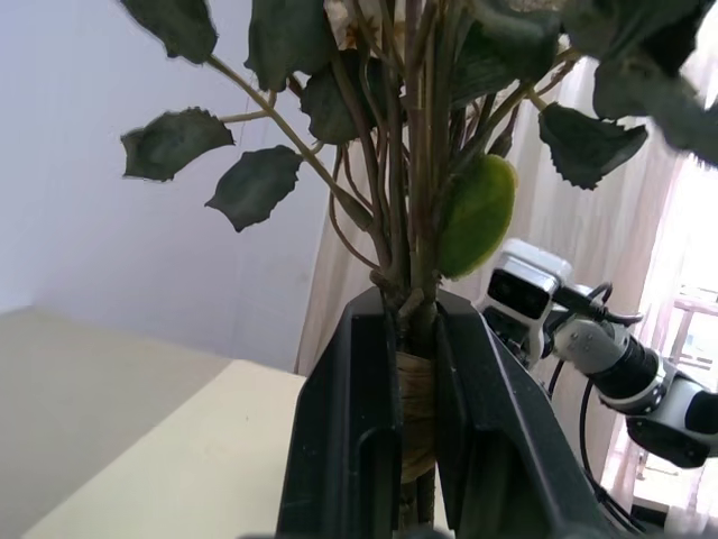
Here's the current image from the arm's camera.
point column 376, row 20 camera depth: 81 millimetres.
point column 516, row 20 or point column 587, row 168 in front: Point column 516, row 20.
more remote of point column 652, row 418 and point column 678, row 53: Point column 652, row 418.
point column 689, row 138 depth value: 80 millimetres.
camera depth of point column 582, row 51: 78 millimetres.
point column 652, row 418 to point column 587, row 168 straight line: 367 millimetres.
